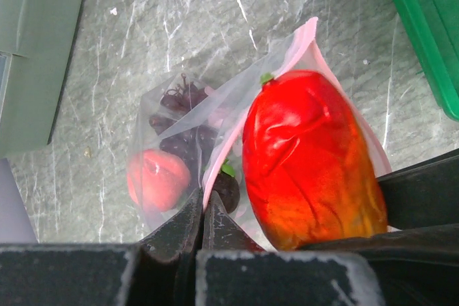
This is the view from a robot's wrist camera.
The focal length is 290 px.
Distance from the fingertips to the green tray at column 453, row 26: 34.3 cm.
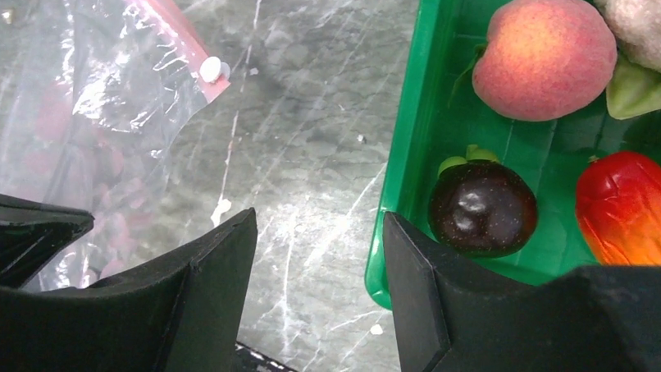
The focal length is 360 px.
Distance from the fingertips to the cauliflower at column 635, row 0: 19.4 cm.
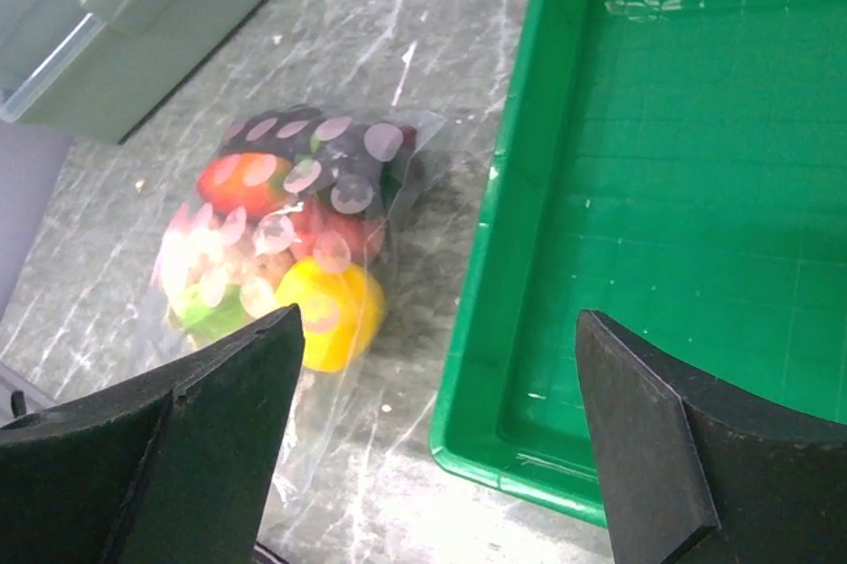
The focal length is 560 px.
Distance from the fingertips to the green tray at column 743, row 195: 26.2 cm.
